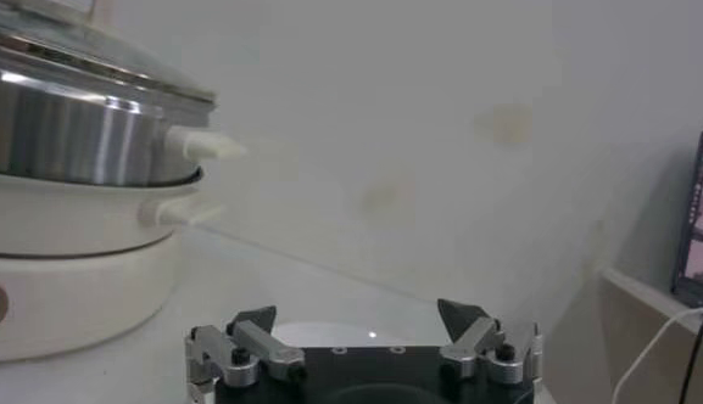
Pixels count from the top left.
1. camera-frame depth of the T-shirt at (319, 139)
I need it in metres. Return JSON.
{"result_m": null}
